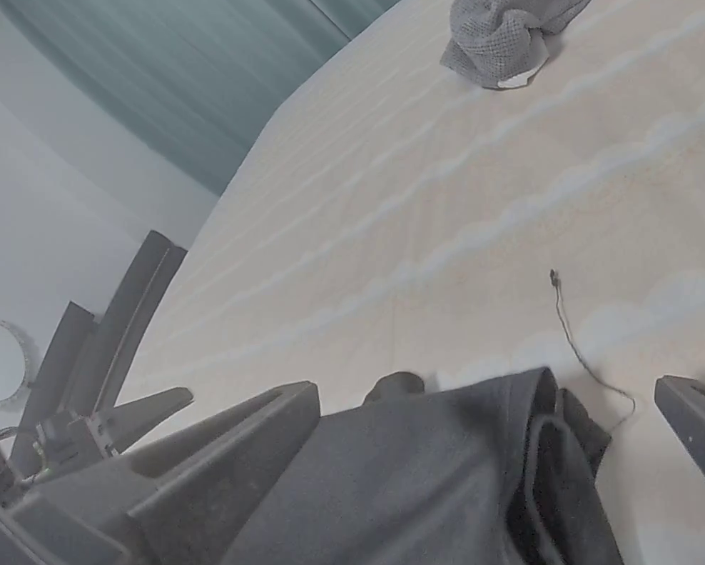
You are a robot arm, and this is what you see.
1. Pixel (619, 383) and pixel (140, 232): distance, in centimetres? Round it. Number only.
278
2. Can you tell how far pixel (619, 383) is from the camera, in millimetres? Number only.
103
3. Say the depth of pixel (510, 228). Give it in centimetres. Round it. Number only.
17
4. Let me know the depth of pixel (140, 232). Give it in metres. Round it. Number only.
2.42
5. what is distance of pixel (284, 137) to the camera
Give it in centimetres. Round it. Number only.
89
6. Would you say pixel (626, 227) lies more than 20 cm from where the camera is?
no
